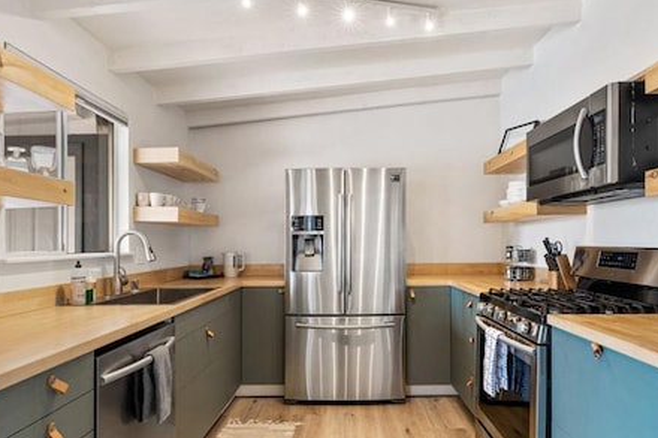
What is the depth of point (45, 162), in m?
1.81
